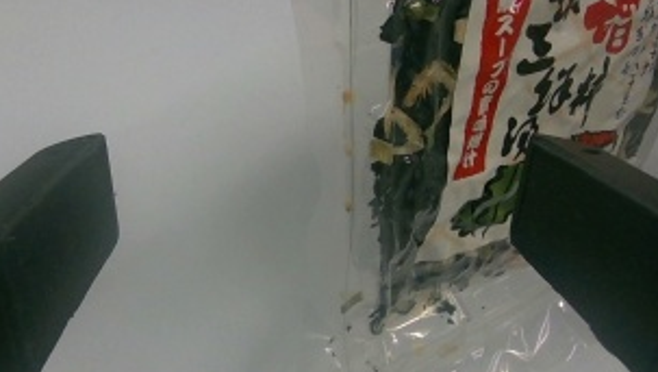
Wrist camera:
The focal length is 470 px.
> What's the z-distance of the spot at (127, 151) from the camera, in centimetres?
24.4
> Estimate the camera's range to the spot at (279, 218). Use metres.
0.241
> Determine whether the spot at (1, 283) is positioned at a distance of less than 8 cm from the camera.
yes
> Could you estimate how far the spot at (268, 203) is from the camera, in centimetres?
24.6
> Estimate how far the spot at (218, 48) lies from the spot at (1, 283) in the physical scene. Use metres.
0.290
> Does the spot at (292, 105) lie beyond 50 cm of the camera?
no
